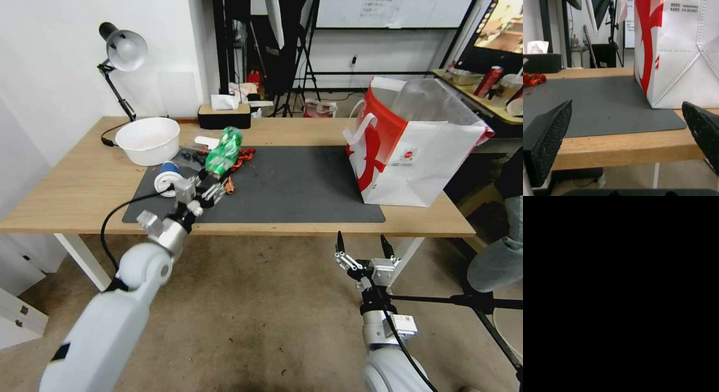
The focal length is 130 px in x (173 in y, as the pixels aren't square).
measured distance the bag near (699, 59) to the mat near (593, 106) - 24.0 centimetres
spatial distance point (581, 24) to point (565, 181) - 222.2 centimetres
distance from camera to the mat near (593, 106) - 31.5 centimetres
